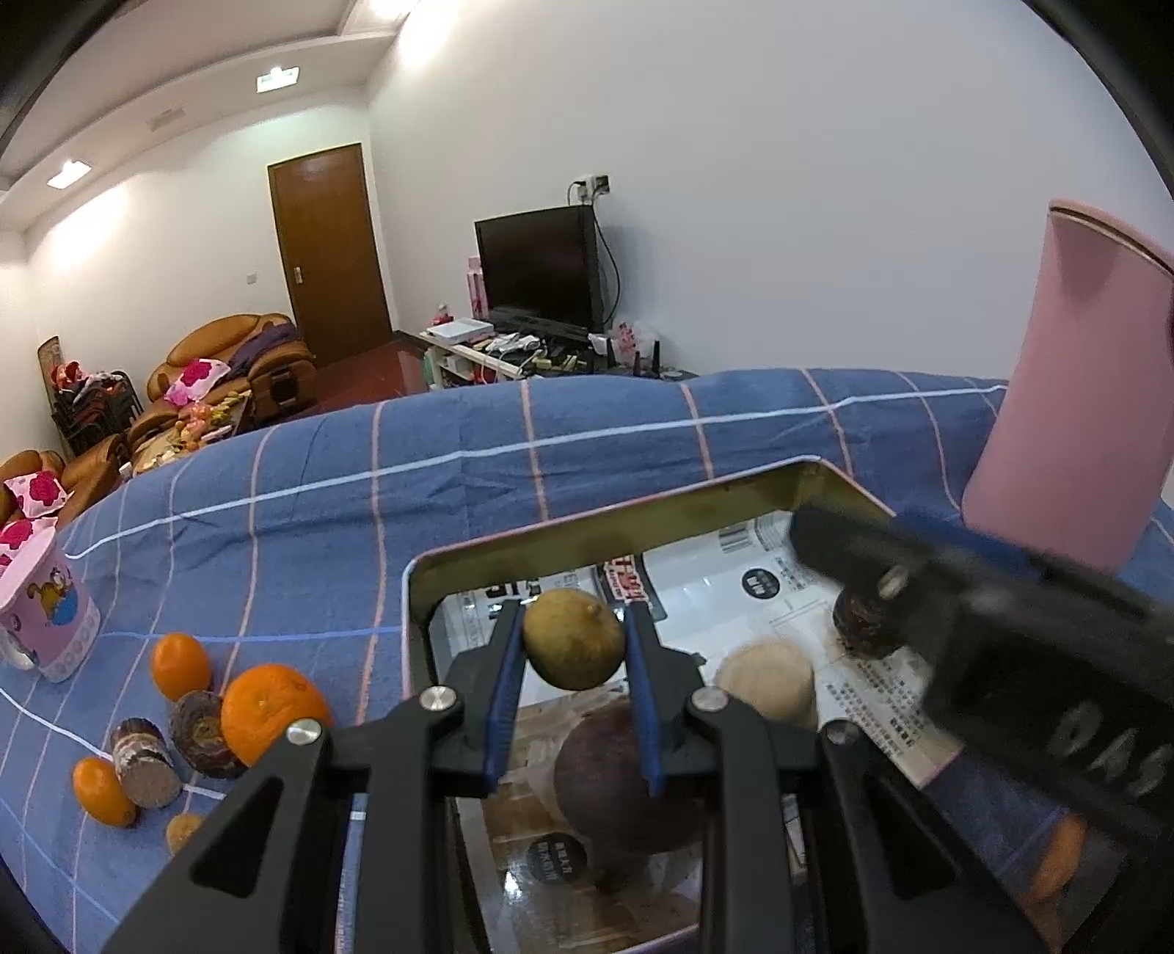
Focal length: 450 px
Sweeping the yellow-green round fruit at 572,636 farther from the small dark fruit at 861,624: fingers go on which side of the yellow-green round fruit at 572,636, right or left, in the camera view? right
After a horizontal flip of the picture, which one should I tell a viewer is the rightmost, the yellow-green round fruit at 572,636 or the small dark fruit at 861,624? the yellow-green round fruit
